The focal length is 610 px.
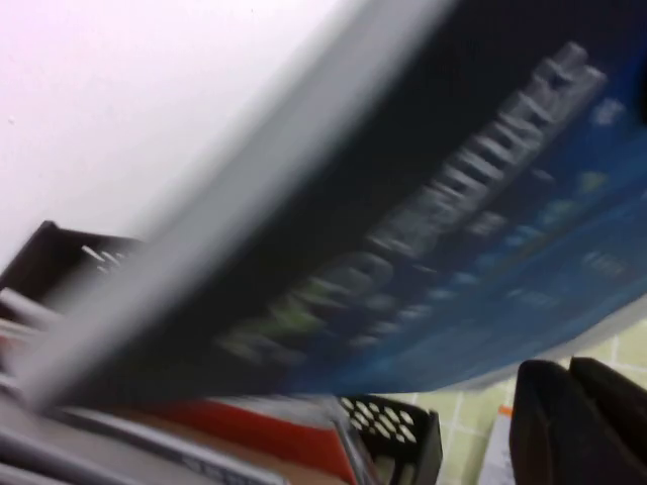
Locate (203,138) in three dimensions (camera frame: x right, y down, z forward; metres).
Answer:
(-0.126, -0.113, 0.636)

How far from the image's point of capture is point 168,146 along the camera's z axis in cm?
60.3

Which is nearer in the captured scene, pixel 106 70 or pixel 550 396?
pixel 550 396

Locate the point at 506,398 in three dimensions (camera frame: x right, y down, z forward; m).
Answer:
(0.166, 0.138, 0.569)

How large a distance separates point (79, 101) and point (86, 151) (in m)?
0.043

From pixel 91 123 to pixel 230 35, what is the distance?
17.6 cm

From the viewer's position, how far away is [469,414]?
1.866 feet

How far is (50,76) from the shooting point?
0.518m

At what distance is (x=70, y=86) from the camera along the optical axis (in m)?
0.529

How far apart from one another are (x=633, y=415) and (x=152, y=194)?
565mm

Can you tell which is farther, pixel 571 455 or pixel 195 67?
pixel 195 67

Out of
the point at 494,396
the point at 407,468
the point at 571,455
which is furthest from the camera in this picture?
the point at 494,396

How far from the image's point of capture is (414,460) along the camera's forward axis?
47.8cm

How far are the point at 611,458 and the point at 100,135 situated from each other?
0.545 m

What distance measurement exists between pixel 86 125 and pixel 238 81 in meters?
0.177

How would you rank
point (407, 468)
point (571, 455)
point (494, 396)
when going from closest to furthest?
point (571, 455)
point (407, 468)
point (494, 396)

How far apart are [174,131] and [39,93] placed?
0.127 metres

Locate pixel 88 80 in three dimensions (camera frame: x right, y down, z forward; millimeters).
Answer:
(-205, -146, 537)

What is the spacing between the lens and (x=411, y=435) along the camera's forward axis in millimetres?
485

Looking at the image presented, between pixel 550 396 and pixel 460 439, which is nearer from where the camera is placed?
pixel 550 396

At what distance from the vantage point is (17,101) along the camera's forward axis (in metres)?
0.506

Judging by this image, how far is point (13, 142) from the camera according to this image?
0.511m

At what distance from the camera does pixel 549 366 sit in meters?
0.110
